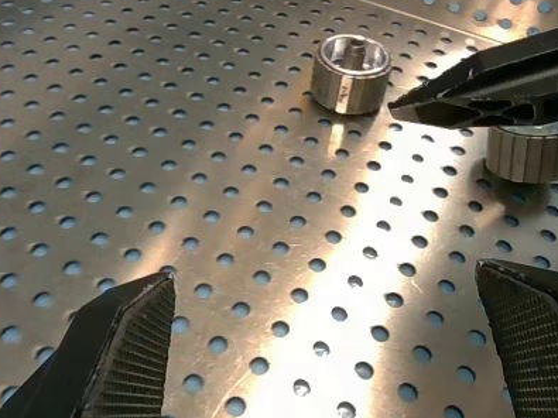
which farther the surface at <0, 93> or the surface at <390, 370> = The surface at <0, 93>.
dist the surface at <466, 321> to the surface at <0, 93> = 24 cm.
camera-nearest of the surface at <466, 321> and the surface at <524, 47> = The surface at <524, 47>.
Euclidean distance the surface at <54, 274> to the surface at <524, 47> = 17 cm.
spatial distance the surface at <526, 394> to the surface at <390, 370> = 11 cm.
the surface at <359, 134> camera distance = 28 cm.
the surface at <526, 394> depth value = 9 cm.
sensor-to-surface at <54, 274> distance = 21 cm.
